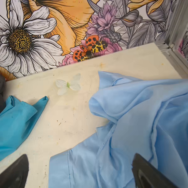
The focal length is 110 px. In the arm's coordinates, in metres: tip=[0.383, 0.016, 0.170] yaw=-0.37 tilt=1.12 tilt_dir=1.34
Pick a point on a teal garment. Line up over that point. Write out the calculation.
Teal garment: pixel (6, 130)
Where the gripper would land: (98, 171)
Gap right in the picture ≈ -0.264 m
Gap up in the picture ≈ 0.102 m
Picture right, in the arm's axes = (cos(yaw), sin(yaw)) = (cos(-0.37), sin(-0.37)) = (0.932, -0.362)
Picture up, in the arm's axes = (-sin(yaw), cos(yaw)) = (0.362, 0.932)
Move = gap right * picture right + gap up * picture up = -0.264 * (0.932, -0.362) + 0.102 * (0.362, 0.932) = (-0.209, 0.191) m
New position = tip + move = (0.383, 0.016) + (-0.209, 0.191) = (0.174, 0.207) m
Length of the move = sqrt((-0.209)^2 + 0.191^2) = 0.283 m
Already lined up (within 0.02 m)? 0.283 >= 0.02, so no
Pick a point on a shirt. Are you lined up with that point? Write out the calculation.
Shirt: pixel (144, 130)
Where the gripper would land: (98, 171)
Gap right in the picture ≈ 0.078 m
Gap up in the picture ≈ 0.039 m
Picture right, in the arm's axes = (cos(yaw), sin(yaw)) = (cos(-0.37), sin(-0.37)) = (0.932, -0.362)
Picture up, in the arm's axes = (-sin(yaw), cos(yaw)) = (0.362, 0.932)
Move = gap right * picture right + gap up * picture up = 0.078 * (0.932, -0.362) + 0.039 * (0.362, 0.932) = (0.087, 0.008) m
New position = tip + move = (0.383, 0.016) + (0.087, 0.008) = (0.470, 0.024) m
Length of the move = sqrt(0.087^2 + 0.008^2) = 0.087 m
Lined up (within 0.02 m)? 0.087 >= 0.02, so no
